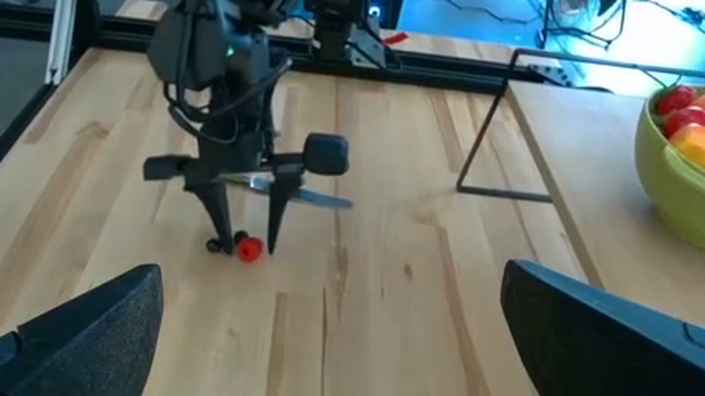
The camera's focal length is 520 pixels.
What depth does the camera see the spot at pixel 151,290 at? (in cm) 9.4 cm from the camera.
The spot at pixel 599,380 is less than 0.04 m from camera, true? No.
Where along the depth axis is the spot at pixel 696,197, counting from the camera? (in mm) 328 mm from the camera.
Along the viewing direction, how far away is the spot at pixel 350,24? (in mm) Close to 751 mm.
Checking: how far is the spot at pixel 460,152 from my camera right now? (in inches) It's about 26.9 in away.
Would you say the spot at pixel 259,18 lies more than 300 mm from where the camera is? Yes.
